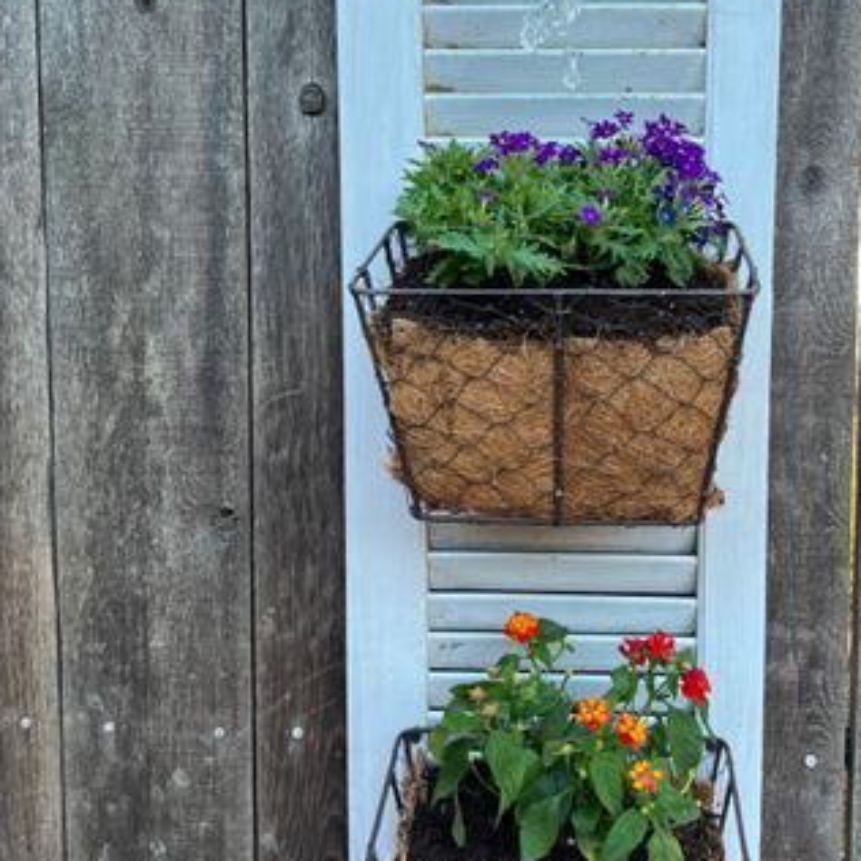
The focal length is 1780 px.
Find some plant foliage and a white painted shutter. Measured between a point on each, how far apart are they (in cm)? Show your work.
Plant foliage: pixel (568, 208), depth ~ 111.4 cm
White painted shutter: pixel (628, 53), depth ~ 123.1 cm
Offset across the image ~ 12.2 cm
Depth offset = 123.1 - 111.4 = 11.7 cm
Distance = sqrt(offset across the image**2 + depth offset**2) = sqrt(12.2**2 + 11.7**2) = 16.9 cm
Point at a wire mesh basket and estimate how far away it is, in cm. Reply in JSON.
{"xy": [557, 390], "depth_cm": 110.2}
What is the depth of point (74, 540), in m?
1.322
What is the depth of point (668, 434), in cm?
111.3
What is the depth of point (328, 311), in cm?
129.5
